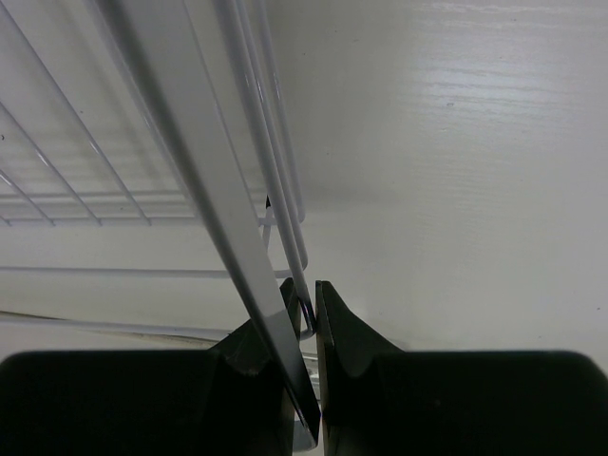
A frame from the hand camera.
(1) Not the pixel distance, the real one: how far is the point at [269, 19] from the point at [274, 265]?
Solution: roughly 14.6 centimetres
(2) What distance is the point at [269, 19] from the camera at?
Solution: roughly 13.1 centimetres
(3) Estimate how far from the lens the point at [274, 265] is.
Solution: roughly 24.1 centimetres
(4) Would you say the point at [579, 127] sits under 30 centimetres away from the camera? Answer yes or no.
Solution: yes
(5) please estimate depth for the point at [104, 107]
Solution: roughly 16.8 centimetres
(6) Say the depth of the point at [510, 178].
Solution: roughly 16.9 centimetres
